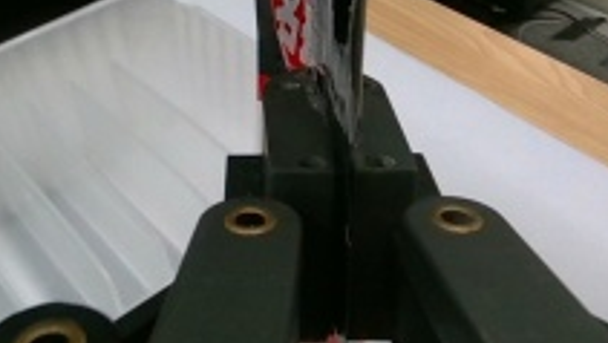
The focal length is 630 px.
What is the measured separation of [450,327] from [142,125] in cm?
30.7

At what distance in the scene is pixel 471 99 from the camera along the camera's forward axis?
0.401 metres

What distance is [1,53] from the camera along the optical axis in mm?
296

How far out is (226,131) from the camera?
33.2 centimetres

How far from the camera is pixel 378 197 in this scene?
7.9cm

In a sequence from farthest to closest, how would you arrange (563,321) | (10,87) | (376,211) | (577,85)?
(577,85), (10,87), (376,211), (563,321)

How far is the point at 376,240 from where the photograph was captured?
0.081m

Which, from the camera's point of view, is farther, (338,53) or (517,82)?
(517,82)

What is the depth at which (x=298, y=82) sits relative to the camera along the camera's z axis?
11.1cm

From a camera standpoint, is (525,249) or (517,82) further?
(517,82)

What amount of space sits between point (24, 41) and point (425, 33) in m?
0.301

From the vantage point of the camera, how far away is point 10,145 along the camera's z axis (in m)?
0.320

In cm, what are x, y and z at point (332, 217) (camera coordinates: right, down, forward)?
(0.4, 0.6, 8.4)

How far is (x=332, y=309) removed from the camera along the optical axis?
0.089 metres

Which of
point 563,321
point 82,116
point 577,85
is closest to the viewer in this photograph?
point 563,321

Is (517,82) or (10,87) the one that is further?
(517,82)

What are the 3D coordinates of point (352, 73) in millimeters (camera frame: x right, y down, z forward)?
(6, -13, 83)

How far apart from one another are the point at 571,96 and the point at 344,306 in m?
0.390

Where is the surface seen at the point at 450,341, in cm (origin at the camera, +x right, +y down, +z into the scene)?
(1.4, 1.6, 6.3)

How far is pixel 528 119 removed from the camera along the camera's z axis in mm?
415

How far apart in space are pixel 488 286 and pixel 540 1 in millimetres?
1651

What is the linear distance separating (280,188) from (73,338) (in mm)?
33
